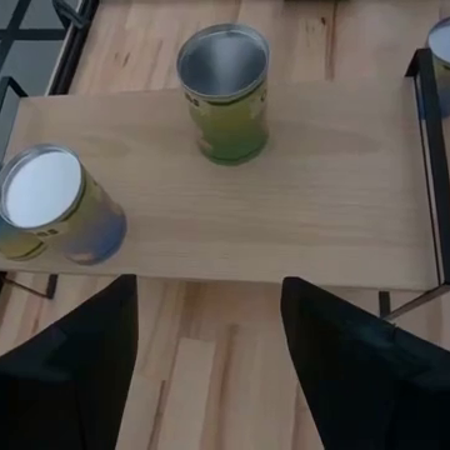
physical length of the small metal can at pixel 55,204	11.0 centimetres.
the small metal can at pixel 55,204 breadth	6.1 centimetres.
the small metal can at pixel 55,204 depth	27.9 centimetres.
